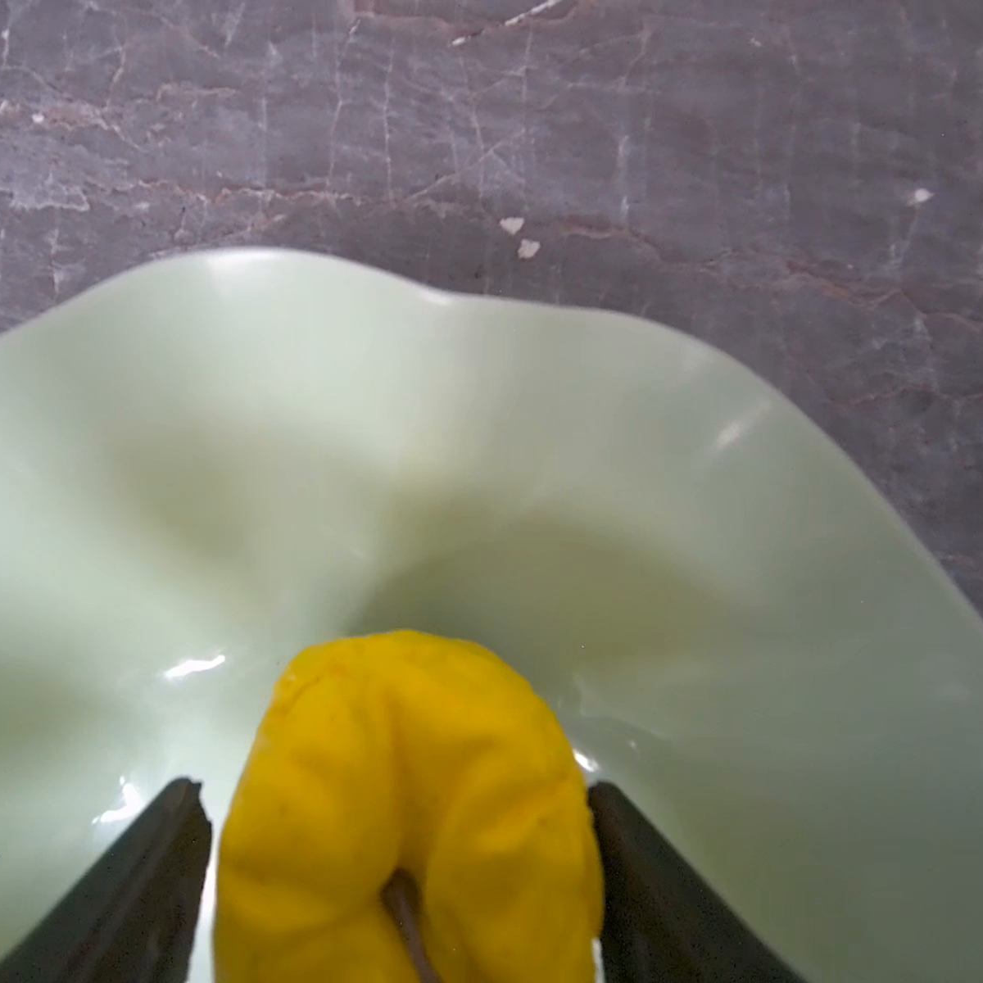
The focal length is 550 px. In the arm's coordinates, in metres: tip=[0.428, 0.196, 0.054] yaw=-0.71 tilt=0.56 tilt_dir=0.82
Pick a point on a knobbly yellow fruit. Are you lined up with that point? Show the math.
Knobbly yellow fruit: pixel (409, 766)
Where the gripper would land: (413, 806)
Gap right in the image: about -0.001 m
Gap up in the image: about 0.012 m
Image right, in the arm's axes = (cos(yaw), sin(yaw)) = (cos(-0.71), sin(-0.71)) = (0.758, -0.652)
Image up, in the arm's axes = (-sin(yaw), cos(yaw)) = (0.652, 0.758)
Move = gap right * image right + gap up * image up = -0.001 * (0.758, -0.652) + 0.012 * (0.652, 0.758) = (0.007, 0.010) m
New position = tip + move = (0.428, 0.196) + (0.007, 0.010) = (0.435, 0.206) m
Distance to move = sqrt(0.007^2 + 0.010^2) = 0.012 m
Lined up (within 0.02 m)? 0.012 < 0.02, so yes
